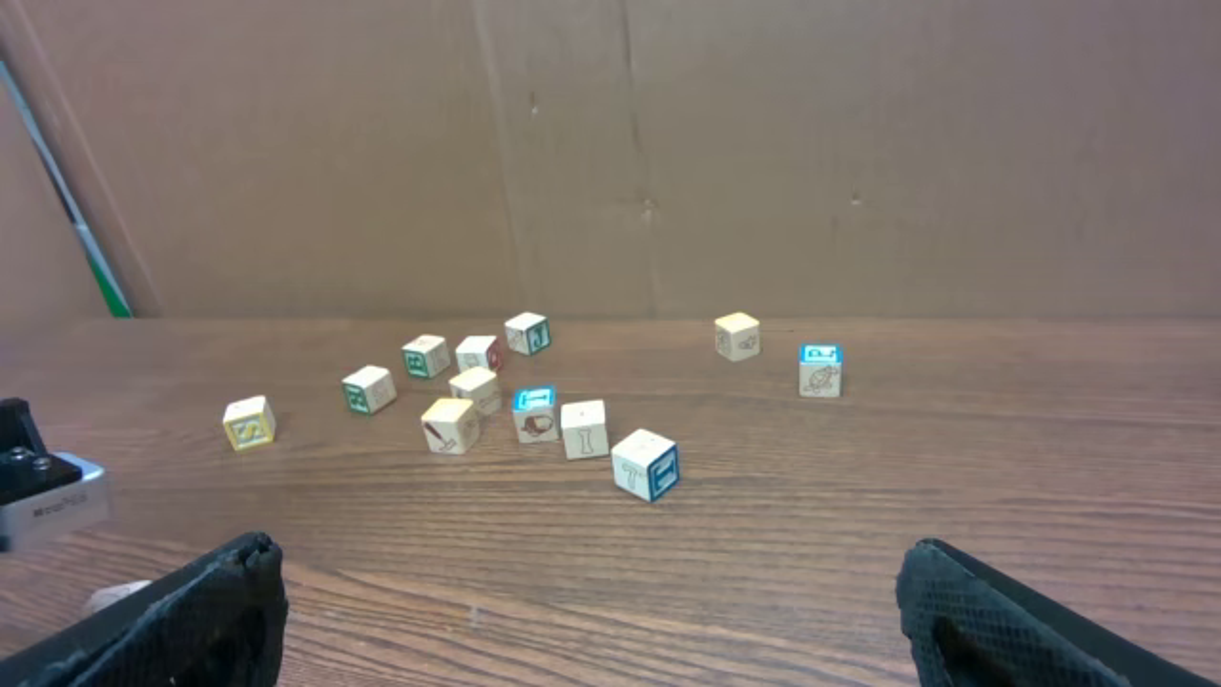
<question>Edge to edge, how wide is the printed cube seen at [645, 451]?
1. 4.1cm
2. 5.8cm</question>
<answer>1</answer>
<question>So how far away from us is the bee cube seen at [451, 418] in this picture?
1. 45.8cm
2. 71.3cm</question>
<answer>1</answer>
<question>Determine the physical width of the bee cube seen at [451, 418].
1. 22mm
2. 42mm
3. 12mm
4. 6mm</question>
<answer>2</answer>
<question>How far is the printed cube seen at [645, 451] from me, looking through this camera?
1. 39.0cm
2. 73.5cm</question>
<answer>1</answer>
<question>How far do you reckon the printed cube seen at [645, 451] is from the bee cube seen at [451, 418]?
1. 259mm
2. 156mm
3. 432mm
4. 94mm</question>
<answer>2</answer>
